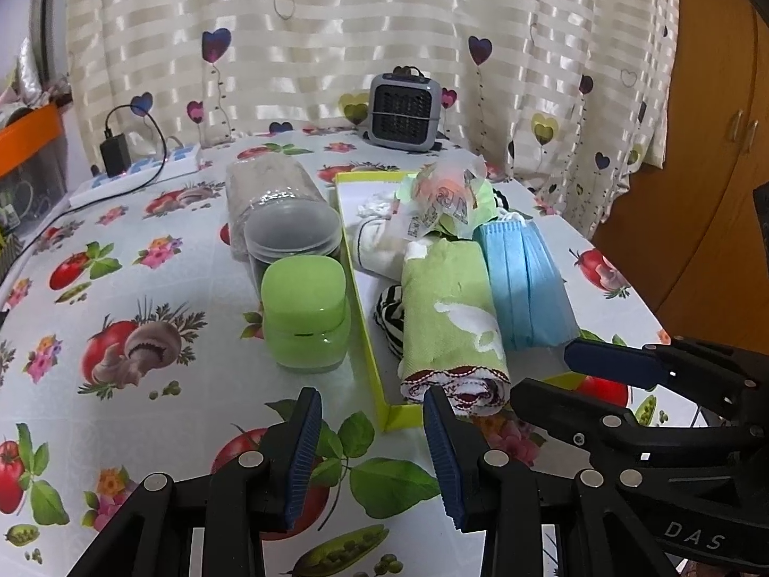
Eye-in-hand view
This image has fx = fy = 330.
[INFO] object width the green jar: 4.7 cm
[INFO] object length the green jar: 7.1 cm
[INFO] camera proximity the green jar vs the power strip: The green jar
